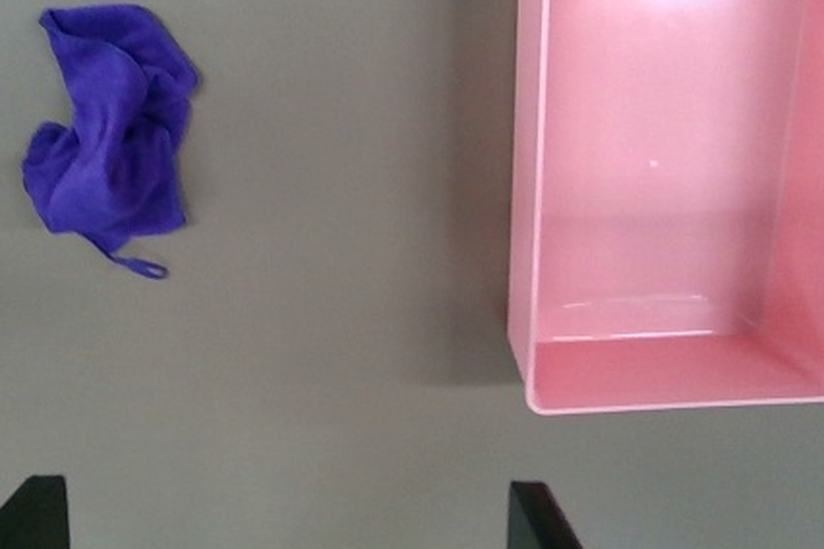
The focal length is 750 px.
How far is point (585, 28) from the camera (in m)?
0.566
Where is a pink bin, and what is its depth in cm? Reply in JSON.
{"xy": [708, 89], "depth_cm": 58.2}
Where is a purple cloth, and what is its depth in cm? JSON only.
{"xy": [101, 173], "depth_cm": 51.6}
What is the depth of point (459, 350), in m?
0.637
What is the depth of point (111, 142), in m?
0.518
